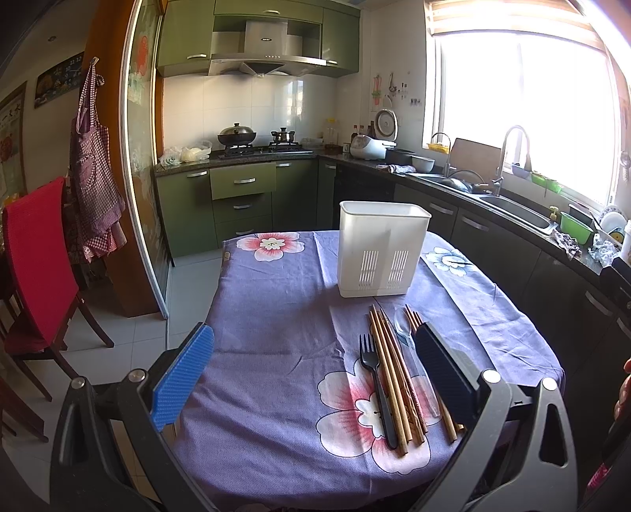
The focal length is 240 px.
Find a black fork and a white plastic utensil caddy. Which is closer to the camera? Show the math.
Black fork: pixel (369, 354), depth ≈ 30.7 cm
White plastic utensil caddy: pixel (382, 237), depth ≈ 35.8 cm
Compare the depths: 30.7 < 35.8
Closer: black fork
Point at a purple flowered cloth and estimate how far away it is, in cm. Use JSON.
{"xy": [281, 425], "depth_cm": 21.7}
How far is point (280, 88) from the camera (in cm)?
190.2
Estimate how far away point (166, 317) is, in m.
1.252
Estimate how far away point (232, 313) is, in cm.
37.4
